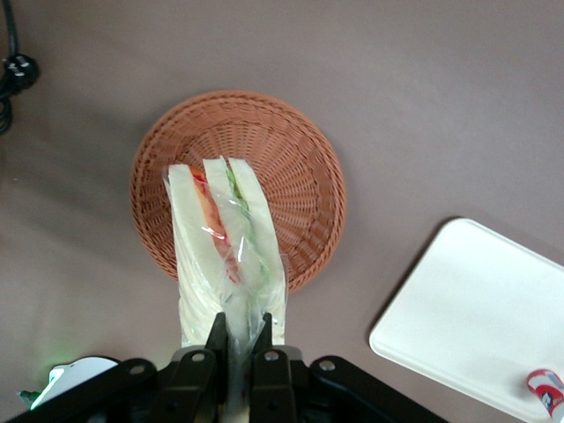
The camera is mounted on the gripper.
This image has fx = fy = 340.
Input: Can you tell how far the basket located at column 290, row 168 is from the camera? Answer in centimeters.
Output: About 47.9 cm
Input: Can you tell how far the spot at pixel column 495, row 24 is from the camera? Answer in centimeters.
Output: About 42.7 cm
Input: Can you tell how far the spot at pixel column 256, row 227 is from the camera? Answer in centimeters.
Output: About 18.6 cm
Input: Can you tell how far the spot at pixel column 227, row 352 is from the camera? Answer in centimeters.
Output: About 13.7 cm
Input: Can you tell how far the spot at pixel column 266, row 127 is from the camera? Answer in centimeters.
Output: About 46.7 cm
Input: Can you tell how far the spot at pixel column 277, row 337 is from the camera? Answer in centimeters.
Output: About 16.2 cm
